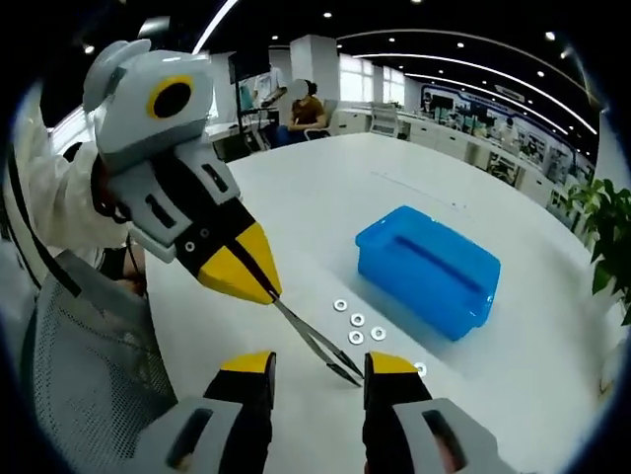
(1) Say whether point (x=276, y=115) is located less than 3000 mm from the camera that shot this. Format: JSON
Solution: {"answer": true}
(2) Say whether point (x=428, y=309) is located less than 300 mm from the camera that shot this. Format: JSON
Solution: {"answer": true}
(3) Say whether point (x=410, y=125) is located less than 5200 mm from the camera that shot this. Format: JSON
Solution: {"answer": true}
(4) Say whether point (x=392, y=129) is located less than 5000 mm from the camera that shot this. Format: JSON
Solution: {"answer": true}
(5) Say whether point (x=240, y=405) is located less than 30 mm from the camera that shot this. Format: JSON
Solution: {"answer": false}
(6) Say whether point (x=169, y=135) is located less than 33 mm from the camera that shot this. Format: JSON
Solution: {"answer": false}
